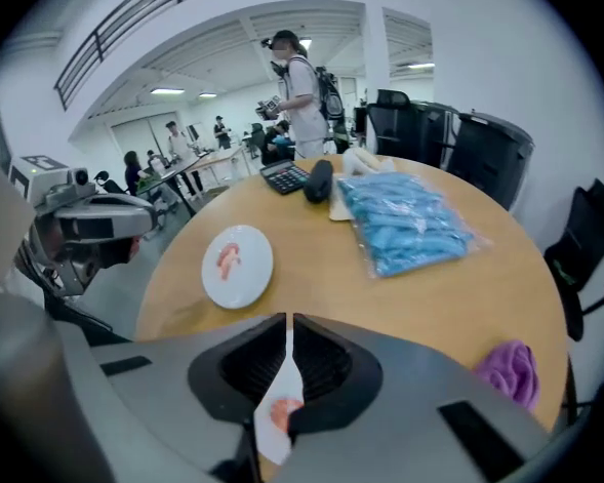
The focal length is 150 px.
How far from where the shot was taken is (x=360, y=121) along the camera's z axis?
2.16m

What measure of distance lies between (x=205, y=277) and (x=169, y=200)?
281.1cm

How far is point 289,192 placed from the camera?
1.308 feet

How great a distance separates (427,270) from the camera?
0.20 meters

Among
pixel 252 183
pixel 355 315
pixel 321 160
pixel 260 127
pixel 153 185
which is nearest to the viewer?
pixel 355 315

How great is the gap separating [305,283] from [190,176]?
3.21 metres

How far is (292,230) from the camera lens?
0.976 feet

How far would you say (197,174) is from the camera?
2.48m

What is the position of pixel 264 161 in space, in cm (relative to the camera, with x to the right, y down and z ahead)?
(-65.7, -141.1, 248.4)

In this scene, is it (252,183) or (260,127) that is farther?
(260,127)

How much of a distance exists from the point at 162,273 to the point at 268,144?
8.527 feet

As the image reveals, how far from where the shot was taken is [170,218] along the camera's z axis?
6.618 ft

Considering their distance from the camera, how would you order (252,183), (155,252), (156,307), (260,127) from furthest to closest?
1. (260,127)
2. (155,252)
3. (252,183)
4. (156,307)

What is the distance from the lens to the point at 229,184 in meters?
2.90

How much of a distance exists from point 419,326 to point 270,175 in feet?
1.56

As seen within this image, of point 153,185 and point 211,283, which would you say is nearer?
point 211,283

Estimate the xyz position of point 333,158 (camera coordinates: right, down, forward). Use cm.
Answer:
(12.8, -32.6, 56.2)

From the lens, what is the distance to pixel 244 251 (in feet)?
0.86

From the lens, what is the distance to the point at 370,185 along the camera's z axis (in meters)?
0.30

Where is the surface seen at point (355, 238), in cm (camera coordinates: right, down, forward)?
(9.3, -0.5, 26.5)

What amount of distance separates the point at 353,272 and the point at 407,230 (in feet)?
0.36

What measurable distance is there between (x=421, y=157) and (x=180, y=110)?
629.4cm

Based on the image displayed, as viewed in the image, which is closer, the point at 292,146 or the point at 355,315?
the point at 355,315
